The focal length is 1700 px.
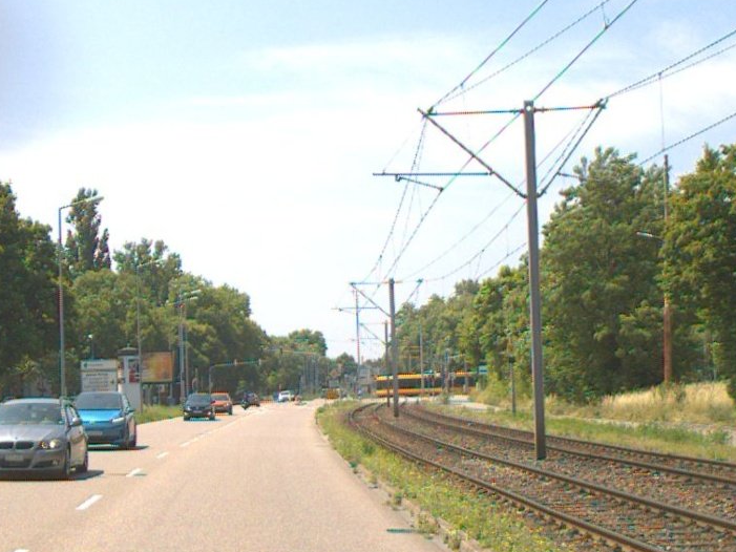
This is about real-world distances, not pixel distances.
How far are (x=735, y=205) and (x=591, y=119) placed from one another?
82.1 feet

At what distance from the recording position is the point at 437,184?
36.7m

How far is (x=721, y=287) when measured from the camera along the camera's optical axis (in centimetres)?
6401

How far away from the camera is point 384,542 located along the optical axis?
1762cm

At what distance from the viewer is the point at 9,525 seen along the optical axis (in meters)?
19.0

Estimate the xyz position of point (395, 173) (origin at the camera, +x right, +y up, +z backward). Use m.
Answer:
(0.56, 2.07, -36.52)

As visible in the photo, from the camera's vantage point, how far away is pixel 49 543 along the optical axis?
16.8 metres

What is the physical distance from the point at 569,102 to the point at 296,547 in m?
21.9

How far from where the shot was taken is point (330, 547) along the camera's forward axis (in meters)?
16.9

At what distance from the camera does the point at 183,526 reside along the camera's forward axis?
1927 cm

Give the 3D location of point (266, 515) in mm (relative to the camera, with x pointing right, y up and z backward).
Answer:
(-1273, -2855, -20990)

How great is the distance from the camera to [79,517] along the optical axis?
1995 centimetres

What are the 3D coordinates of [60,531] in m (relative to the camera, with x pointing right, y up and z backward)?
(-3.36, -2.66, -18.27)

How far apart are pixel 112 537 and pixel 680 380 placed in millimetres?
64565

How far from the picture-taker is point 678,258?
2519 inches
